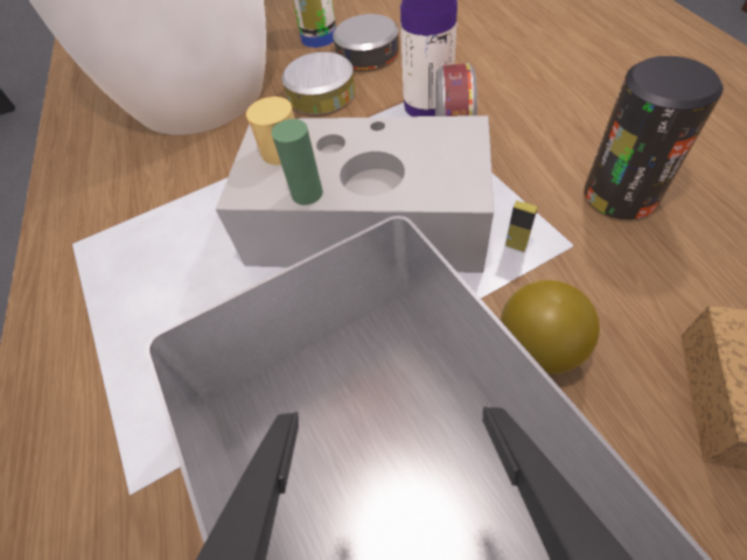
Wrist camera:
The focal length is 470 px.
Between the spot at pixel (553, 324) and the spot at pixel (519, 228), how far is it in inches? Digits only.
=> 5
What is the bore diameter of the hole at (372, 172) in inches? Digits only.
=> 2
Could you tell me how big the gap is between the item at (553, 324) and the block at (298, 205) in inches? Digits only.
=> 2
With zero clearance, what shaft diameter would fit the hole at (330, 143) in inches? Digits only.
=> 1
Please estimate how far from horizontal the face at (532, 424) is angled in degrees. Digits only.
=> 90
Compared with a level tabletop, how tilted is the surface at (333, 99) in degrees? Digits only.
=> 90
